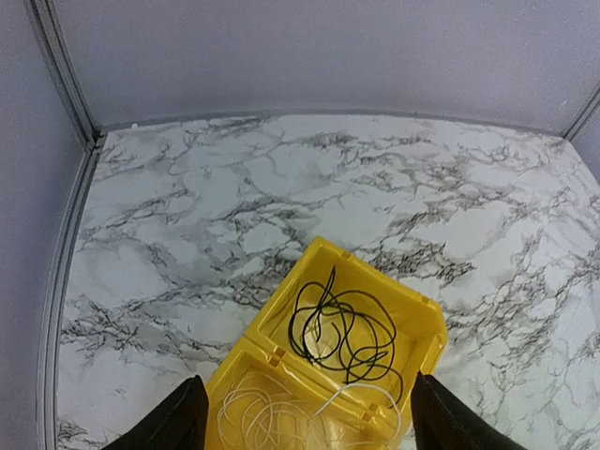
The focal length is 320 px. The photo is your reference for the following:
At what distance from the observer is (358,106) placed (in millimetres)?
560

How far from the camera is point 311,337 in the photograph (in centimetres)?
32.7

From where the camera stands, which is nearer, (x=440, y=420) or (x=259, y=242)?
(x=440, y=420)

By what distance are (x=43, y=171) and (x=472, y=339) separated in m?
0.648

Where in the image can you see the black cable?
[347,328]

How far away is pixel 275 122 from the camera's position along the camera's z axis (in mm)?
511

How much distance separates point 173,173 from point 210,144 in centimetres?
7.7

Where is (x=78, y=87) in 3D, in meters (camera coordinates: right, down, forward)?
(-0.388, -0.245, 0.405)

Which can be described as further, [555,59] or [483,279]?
[555,59]

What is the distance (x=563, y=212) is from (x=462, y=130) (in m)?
0.270

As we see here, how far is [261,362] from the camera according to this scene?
242 millimetres

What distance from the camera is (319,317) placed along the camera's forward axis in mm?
339

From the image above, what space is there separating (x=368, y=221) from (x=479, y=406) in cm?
27.9

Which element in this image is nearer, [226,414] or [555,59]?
[226,414]

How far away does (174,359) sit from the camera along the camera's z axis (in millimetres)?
301

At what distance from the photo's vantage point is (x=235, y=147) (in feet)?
1.541

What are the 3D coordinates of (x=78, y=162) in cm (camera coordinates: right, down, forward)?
(-41.6, -12.6, 46.7)

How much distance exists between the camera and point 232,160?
1.493 feet
